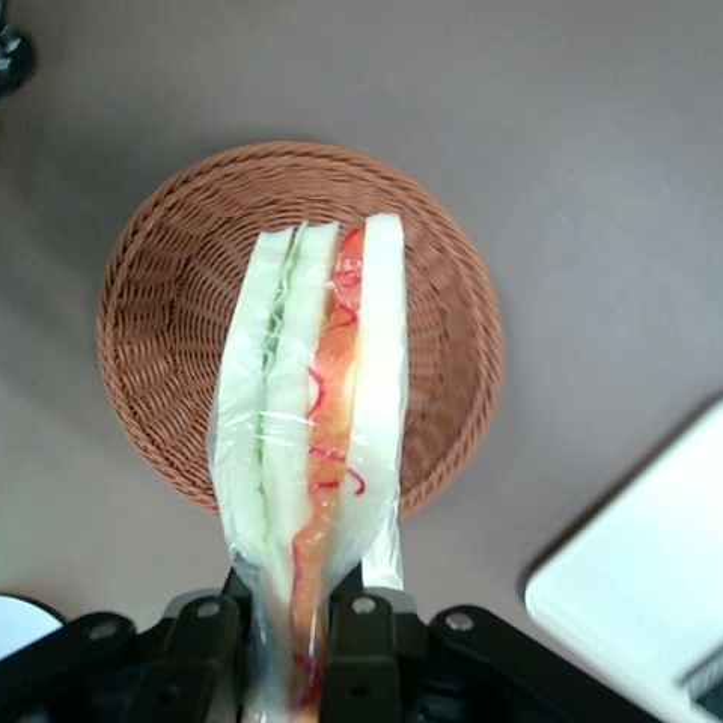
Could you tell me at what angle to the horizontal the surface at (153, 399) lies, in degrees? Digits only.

57

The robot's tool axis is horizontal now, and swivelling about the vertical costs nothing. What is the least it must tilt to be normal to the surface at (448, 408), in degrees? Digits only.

28

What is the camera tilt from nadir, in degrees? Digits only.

17

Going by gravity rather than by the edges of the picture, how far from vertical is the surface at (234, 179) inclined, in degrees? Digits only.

30

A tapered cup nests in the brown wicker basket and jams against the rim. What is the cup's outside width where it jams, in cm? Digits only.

26.4

